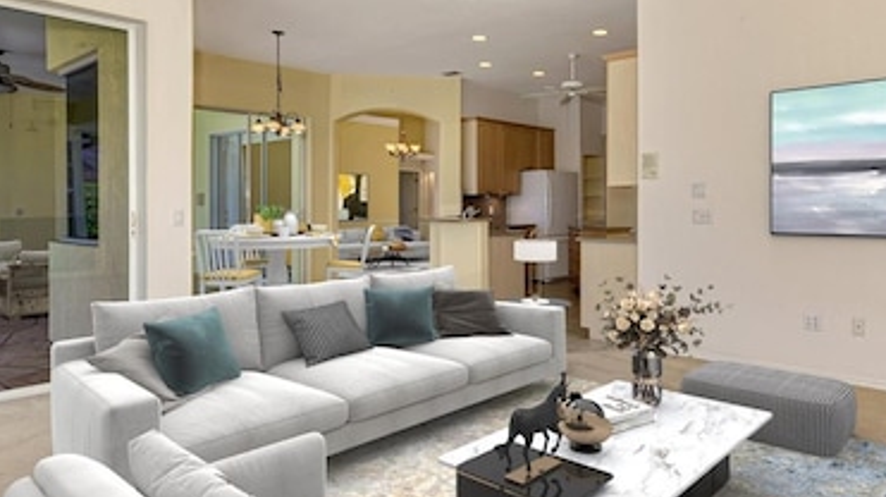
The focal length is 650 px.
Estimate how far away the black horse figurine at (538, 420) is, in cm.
224.4
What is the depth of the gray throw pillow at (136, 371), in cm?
283.8
